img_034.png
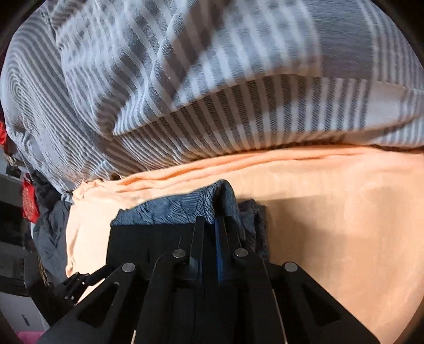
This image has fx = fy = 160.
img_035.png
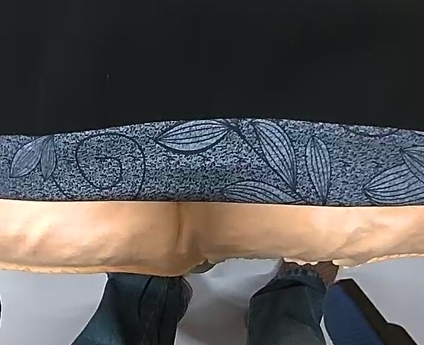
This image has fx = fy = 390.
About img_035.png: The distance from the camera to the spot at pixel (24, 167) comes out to 27.3 centimeters.
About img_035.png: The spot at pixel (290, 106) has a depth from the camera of 26.4 centimeters.
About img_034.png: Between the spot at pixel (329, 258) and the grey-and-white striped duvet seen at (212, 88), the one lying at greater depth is the spot at pixel (329, 258).
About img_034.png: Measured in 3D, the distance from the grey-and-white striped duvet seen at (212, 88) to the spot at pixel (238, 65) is 2.6 centimeters.
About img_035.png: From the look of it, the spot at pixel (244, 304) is 75.3 centimeters from the camera.
